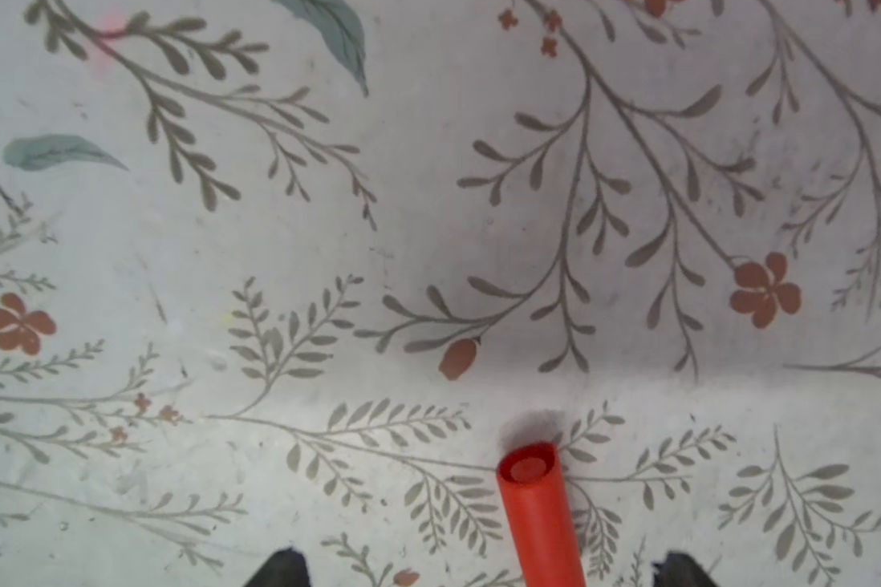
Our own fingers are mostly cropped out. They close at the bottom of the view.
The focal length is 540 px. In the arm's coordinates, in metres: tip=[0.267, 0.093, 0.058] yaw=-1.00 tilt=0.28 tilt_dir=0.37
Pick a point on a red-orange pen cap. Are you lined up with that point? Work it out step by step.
Red-orange pen cap: at (538, 533)
Spot straight below the gripper: (466, 448)
Gap right in the picture ≈ 0.017 m
Gap up in the picture ≈ -0.016 m
Picture right, in the arm's axes = (cos(yaw), sin(yaw)) = (cos(-1.00), sin(-1.00)) = (0.540, -0.841)
Picture up, in the arm's axes = (-sin(yaw), cos(yaw)) = (0.841, 0.540)
Move = gap right × picture right + gap up × picture up = 0.017 × (0.540, -0.841) + (-0.016) × (0.841, 0.540) = (-0.004, -0.023) m
Target = tip + move = (0.267, 0.093) + (-0.004, -0.023) = (0.263, 0.070) m
Length of the move = √((-0.004)² + (-0.023)²) = 0.023 m
Lined up (within 0.02 m)? 0.023 ≥ 0.02, so no
